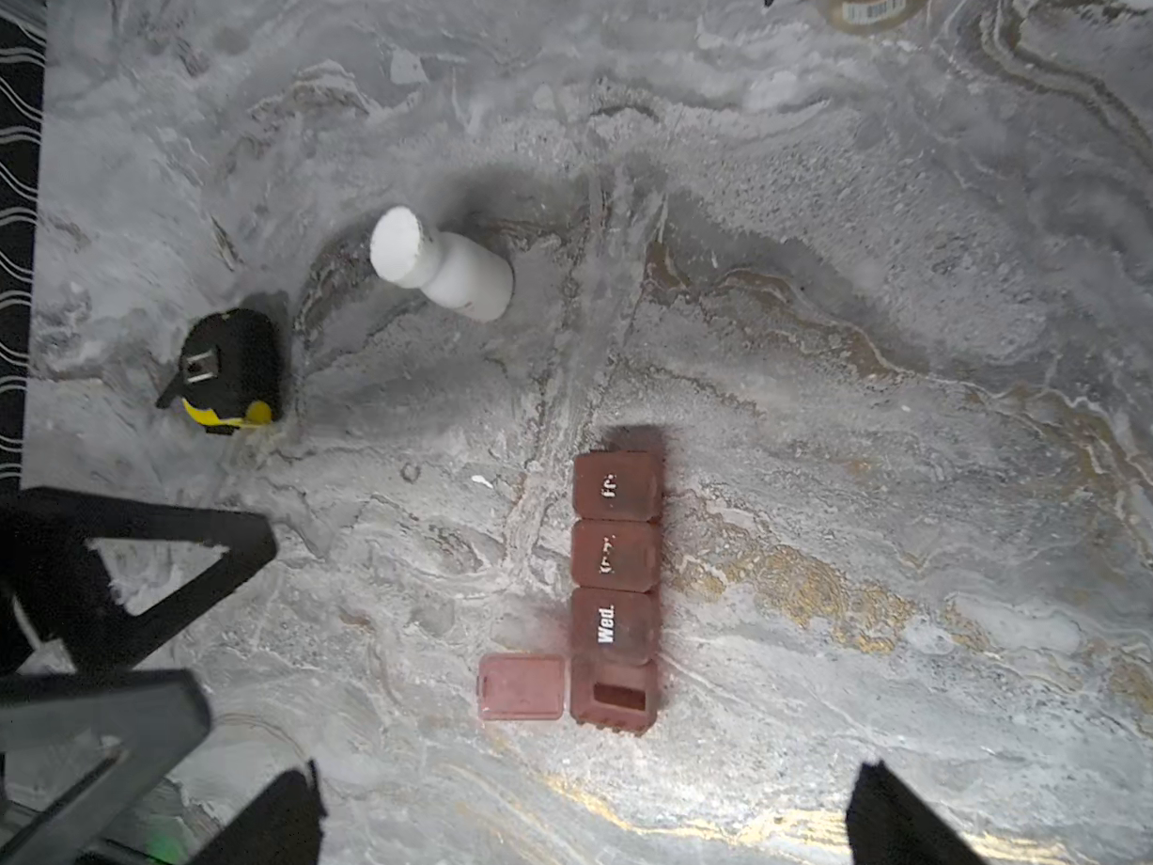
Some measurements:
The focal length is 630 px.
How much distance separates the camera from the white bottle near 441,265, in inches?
11.5in.
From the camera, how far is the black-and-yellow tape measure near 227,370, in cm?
40.0cm.
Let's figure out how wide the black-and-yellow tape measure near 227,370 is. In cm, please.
6.8cm.
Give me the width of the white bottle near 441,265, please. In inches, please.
1.3in.
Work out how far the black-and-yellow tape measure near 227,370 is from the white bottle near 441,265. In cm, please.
19.6cm.
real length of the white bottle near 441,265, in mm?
75mm.
